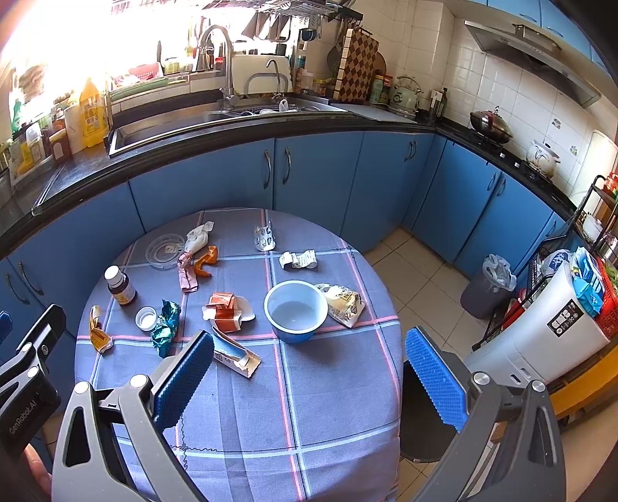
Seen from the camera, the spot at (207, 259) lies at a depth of four hundred twenty millimetres.
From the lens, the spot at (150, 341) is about two hundred ninety-six millimetres away.
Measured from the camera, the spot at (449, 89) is one thousand two hundred fourteen millimetres away.
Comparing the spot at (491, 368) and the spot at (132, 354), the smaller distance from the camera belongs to the spot at (132, 354).
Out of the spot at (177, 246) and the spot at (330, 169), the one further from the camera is the spot at (330, 169).
